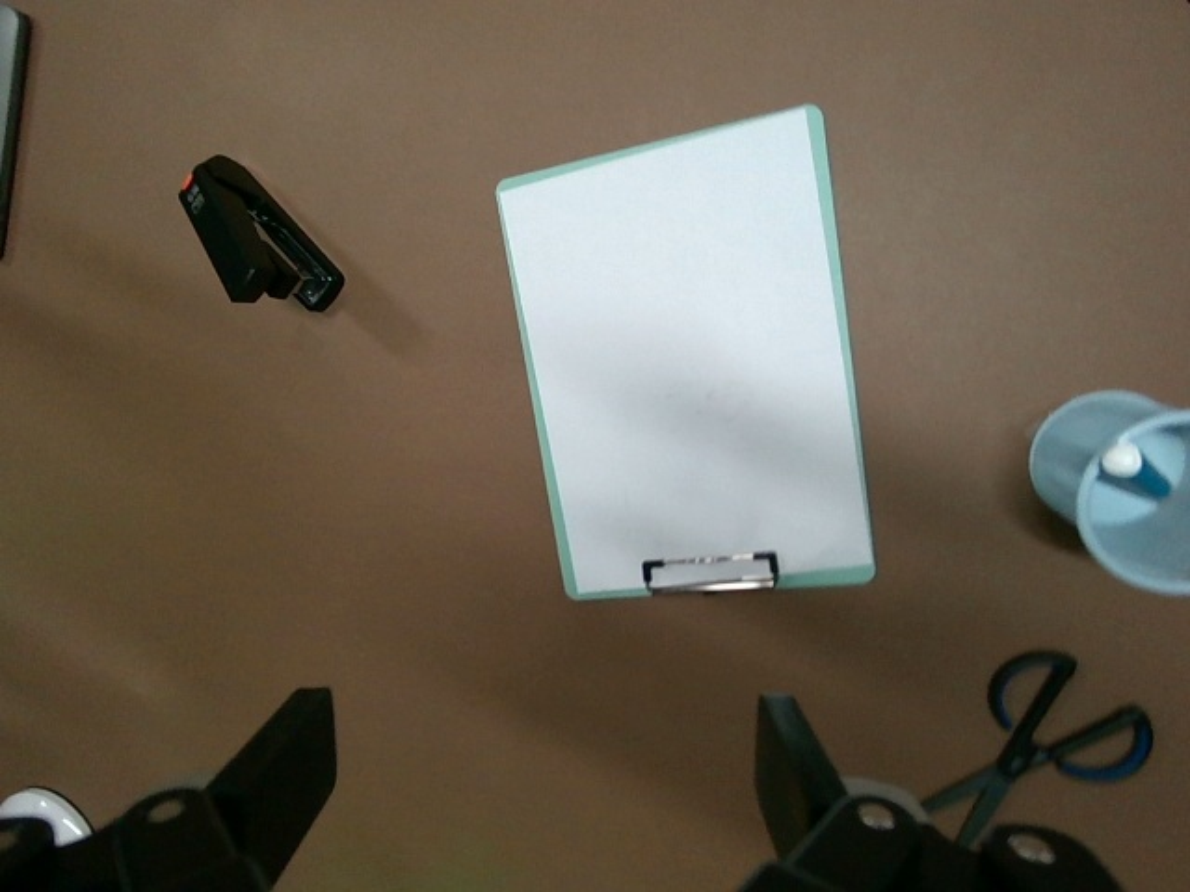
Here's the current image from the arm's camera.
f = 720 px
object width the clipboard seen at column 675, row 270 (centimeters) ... 22
